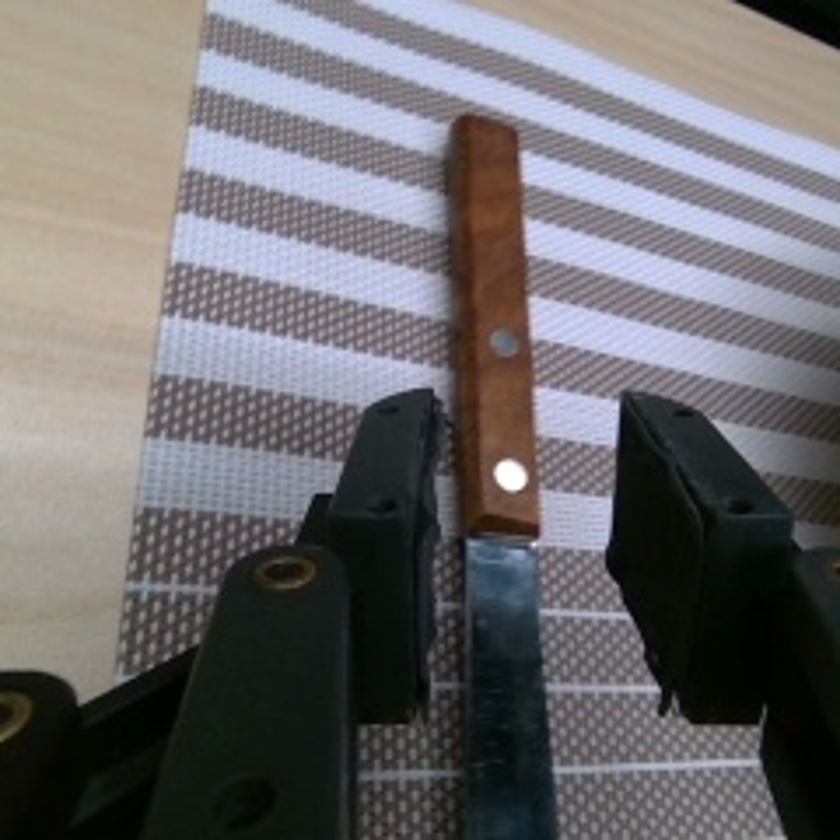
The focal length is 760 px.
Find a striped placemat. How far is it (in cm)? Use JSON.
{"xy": [715, 232], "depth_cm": 20.6}
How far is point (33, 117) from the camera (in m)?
0.135
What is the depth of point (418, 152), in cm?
17.2
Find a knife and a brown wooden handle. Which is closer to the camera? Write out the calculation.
Knife: pixel (509, 750), depth ≈ 9.6 cm
Brown wooden handle: pixel (488, 253), depth ≈ 15.3 cm
Depths: 9.6 < 15.3
Closer: knife
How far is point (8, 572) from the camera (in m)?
0.102
